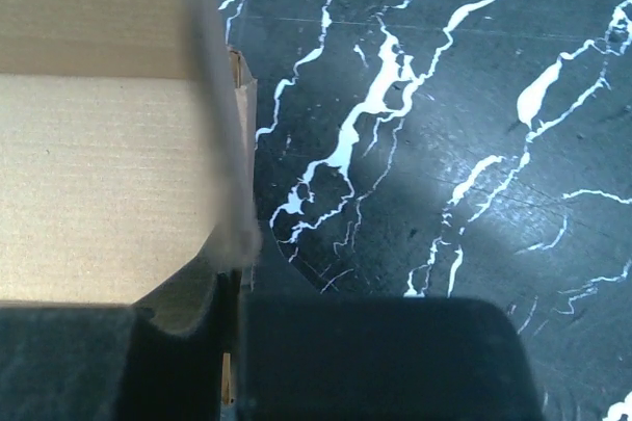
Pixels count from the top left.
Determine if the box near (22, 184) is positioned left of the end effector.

yes

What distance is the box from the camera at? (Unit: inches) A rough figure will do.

approximately 7 inches

